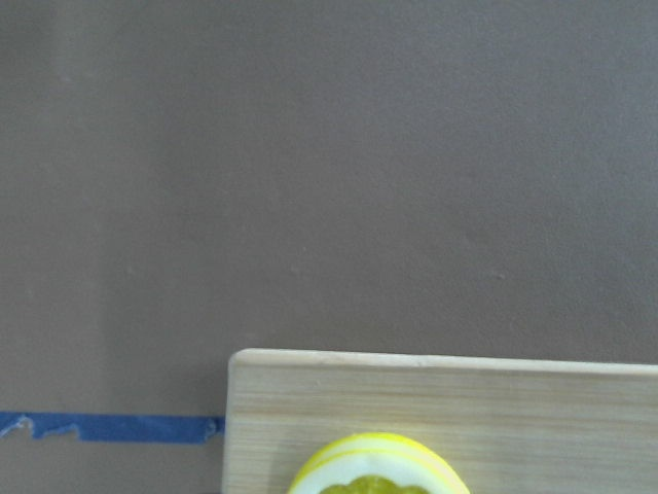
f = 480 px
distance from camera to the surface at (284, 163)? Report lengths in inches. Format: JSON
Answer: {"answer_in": 7.5}
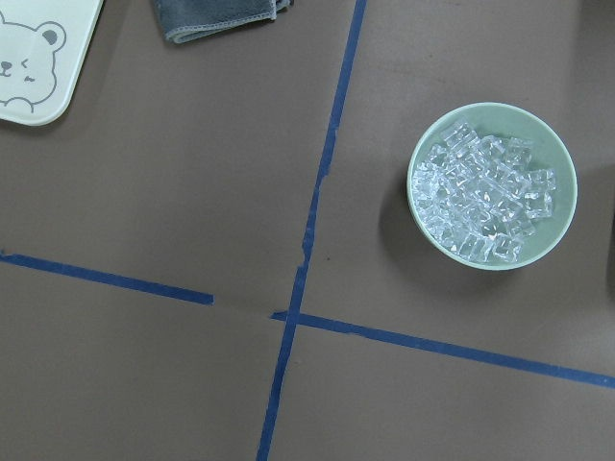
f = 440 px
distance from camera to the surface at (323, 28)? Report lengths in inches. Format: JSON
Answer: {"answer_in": 16.7}
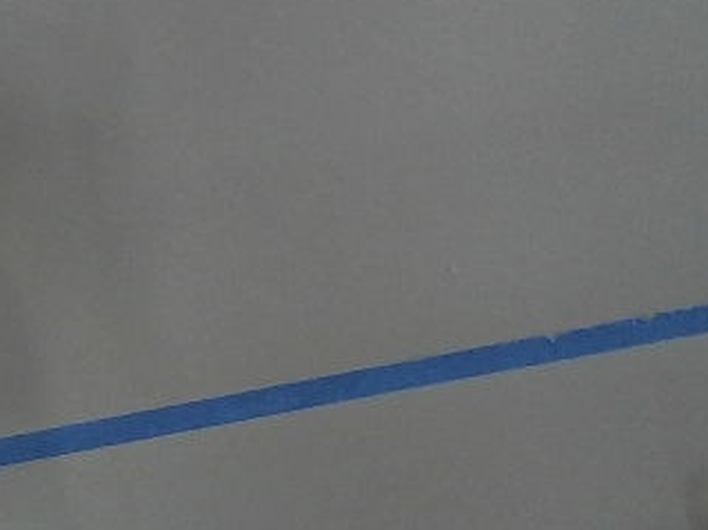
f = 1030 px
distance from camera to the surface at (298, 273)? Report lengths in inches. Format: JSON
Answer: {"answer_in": 14.3}
